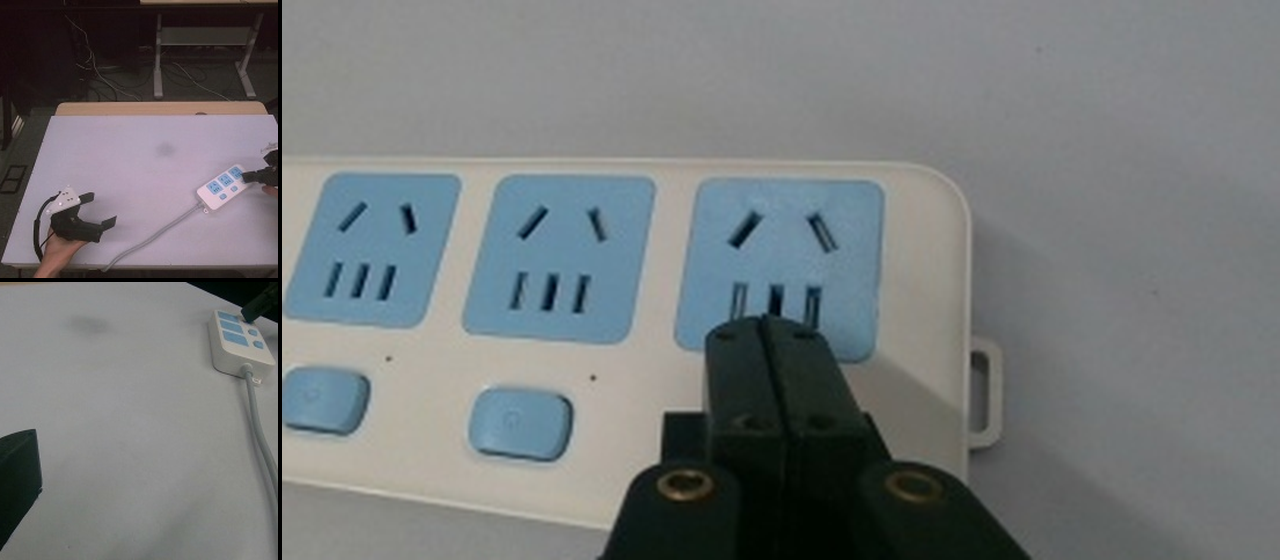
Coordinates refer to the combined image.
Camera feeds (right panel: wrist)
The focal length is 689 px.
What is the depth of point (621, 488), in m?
0.11
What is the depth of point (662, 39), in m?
0.18
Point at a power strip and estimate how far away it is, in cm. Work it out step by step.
Position in the image: (542, 330)
Edge pixels: (542, 517), (546, 161)
Span in the image = √((546 - 542)² + (517 - 161)²) = 356 px
True span ≈ 6.9 cm
Depth = focal length · true span / span in the image = 689 · 6.9 / 356 = 13.4 cm
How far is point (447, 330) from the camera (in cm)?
13.0
